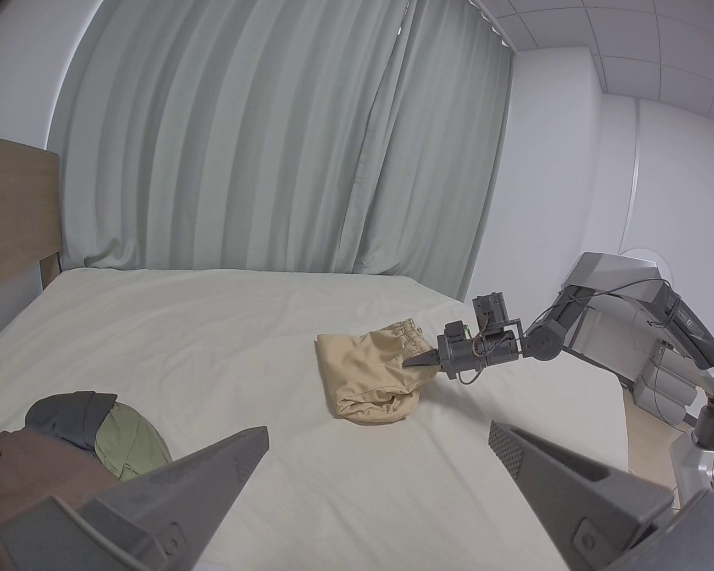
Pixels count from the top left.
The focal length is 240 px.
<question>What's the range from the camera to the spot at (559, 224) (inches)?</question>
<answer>About 60.6 inches.</answer>
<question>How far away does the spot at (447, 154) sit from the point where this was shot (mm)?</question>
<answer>It's roughly 1540 millimetres from the lens.</answer>
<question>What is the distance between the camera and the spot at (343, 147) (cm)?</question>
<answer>It's roughly 120.3 centimetres from the lens.</answer>
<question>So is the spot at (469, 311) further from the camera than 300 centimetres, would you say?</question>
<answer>nope</answer>
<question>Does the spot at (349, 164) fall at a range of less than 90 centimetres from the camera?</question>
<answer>nope</answer>
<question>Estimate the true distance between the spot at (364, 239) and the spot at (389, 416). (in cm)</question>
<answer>Roughly 126.1 centimetres in a straight line.</answer>
